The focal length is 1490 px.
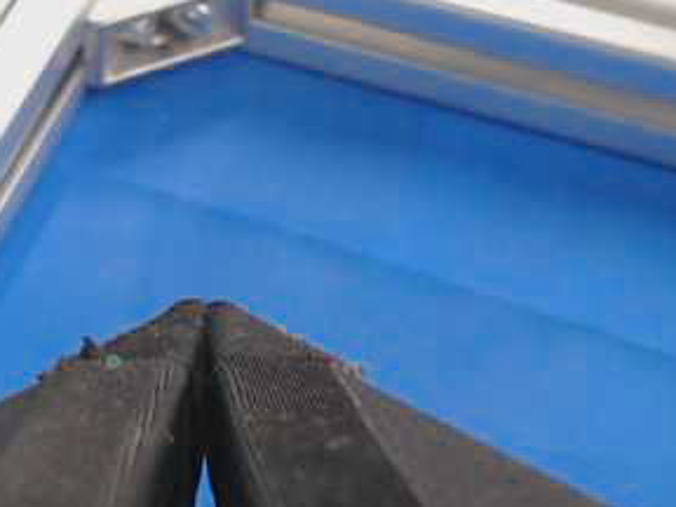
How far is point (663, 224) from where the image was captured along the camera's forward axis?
1.059ft

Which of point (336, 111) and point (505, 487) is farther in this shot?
point (336, 111)

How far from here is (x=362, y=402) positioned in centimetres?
10.9

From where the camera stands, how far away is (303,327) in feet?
0.955

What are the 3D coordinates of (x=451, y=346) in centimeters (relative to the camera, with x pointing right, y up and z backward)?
(2.2, -1.8, -29.3)

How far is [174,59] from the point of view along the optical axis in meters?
0.326

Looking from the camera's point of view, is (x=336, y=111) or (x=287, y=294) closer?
(x=287, y=294)

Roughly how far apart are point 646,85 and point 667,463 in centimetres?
8.1

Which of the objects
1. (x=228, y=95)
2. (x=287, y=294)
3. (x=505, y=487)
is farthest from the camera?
(x=228, y=95)

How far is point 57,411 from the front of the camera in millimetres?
105

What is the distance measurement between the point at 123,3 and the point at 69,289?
0.064 metres

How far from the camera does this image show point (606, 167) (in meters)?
0.331

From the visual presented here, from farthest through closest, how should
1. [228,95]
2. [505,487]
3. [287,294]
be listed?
[228,95] → [287,294] → [505,487]

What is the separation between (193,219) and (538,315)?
0.235ft

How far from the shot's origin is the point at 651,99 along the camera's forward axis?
0.323 meters

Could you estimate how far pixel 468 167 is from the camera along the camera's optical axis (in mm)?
325

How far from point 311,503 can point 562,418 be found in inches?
8.12

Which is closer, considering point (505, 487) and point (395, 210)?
point (505, 487)

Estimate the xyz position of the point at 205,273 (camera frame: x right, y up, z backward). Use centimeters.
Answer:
(-2.6, -0.4, -29.5)

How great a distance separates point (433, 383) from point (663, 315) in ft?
0.171

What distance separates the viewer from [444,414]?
0.283 m

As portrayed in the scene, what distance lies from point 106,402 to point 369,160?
0.219 meters

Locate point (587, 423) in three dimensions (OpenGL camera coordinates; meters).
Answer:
(0.047, -0.032, -0.286)
